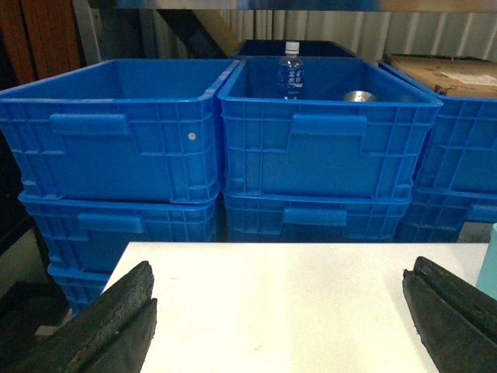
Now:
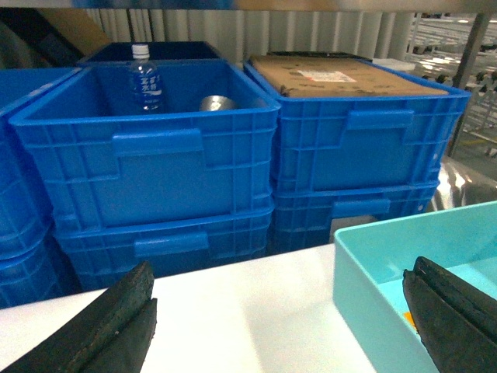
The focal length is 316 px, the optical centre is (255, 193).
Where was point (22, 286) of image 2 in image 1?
[198, 229]
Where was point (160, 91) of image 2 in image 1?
[301, 84]
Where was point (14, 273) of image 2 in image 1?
[196, 216]
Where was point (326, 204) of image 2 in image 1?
[462, 205]
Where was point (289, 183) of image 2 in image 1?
[427, 178]
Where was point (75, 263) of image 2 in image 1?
[232, 219]
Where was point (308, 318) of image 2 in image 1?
hidden
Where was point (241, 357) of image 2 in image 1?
[385, 319]
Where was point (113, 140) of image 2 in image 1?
[293, 119]
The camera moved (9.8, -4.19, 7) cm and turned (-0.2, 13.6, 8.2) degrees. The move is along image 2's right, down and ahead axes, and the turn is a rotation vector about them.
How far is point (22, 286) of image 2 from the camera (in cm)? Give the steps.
Match in image 1: (198, 229)
Lens distortion: small
Corrected for the turn = (198, 229) rotated by (0.2, -13.6, -8.2) degrees = (122, 244)
Disparity in x = 122 - 22 = 100 px
Pixels from centre = 122 - 255 = -133 px
Depth = (focal length · move right - pixels from centre · move ahead) / disparity = (316 · 9.8 - (-133) · 7) / 100 = (3096.8 - (-931)) / 100 = 4027.8 / 100 = 40.3 cm
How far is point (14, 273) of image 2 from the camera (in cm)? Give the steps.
Match in image 1: (196, 216)
Lens distortion: small
Corrected for the turn = (196, 216) rotated by (0.2, -13.6, -8.2) degrees = (118, 231)
Disparity in x = 118 - 14 = 104 px
Pixels from centre = 118 - 255 = -137 px
Depth = (focal length · move right - pixels from centre · move ahead) / disparity = (316 · 9.8 - (-137) · 7) / 104 = (3096.8 - (-959)) / 104 = 4055.8 / 104 = 39.0 cm
